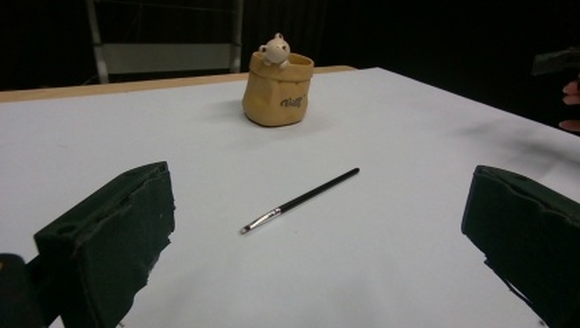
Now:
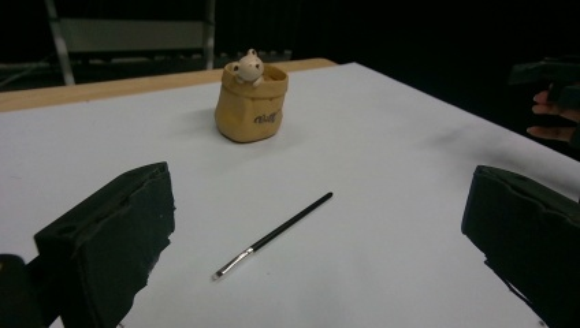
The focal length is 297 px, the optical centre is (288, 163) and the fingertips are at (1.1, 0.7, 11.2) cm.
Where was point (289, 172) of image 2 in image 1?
[315, 152]
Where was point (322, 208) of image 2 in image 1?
[347, 182]
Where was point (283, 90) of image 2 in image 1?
[309, 75]
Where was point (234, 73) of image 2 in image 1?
[262, 56]
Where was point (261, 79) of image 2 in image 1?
[288, 62]
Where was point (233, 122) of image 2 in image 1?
[260, 105]
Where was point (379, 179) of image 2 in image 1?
[405, 161]
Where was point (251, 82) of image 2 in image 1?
[277, 64]
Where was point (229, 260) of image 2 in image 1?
[257, 216]
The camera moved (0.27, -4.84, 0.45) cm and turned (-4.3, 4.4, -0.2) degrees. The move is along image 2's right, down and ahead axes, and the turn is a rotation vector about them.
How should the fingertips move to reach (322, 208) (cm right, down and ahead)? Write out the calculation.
Match in image 1: (347, 182)
Lens distortion: small
Without the rotation = (347, 182) rotated by (4.3, -4.4, 0.2) degrees = (323, 160)
Disparity in y = 160 - 208 = -48 px
Pixels from centre = 160 - 163 = -3 px
Depth = (focal length * move down - pixels from centre * move ahead) / disparity = (297 * (-4.84) - (-3) * 0.45) / (-48) = (-1437.48 - (-1.35)) / (-48) = -1436.13 / (-48) = 29.9 cm
Right of the camera = (x - centre x) * depth / focal length = (322 - 288) * 29.9 / 297 = 3.4 cm
Down from the camera = (y - centre y) * depth / focal length = (208 - 163) * 29.9 / 297 = 4.5 cm
From the fingertips = (right, down, depth) - fingertips = (3.4, 4.5, 29.9) - (1.1, 0.7, 11.2) = (2.3, 3.8, 18.7) cm
Would closing now pinch that exact spot? no
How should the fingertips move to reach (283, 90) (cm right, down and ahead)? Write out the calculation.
Match in image 1: (309, 75)
Lens distortion: small
Without the rotation = (309, 75) rotated by (4.3, -4.4, 0.2) degrees = (287, 50)
Disparity in y = 50 - 90 = -40 px
Pixels from centre = 50 - 163 = -113 px
Depth = (focal length * move down - pixels from centre * move ahead) / disparity = (297 * (-4.84) - (-113) * 0.45) / (-40) = (-1437.48 - (-50.85)) / (-40) = -1386.63 / (-40) = 34.7 cm
Right of the camera = (x - centre x) * depth / focal length = (283 - 288) * 34.7 / 297 = -0.6 cm
Down from the camera = (y - centre y) * depth / focal length = (90 - 163) * 34.7 / 297 = -8.5 cm
From the fingertips = (right, down, depth) - fingertips = (-0.6, -8.5, 34.7) - (1.1, 0.7, 11.2) = (-1.7, -9.2, 23.5) cm
Would closing now pinch that exact spot? no
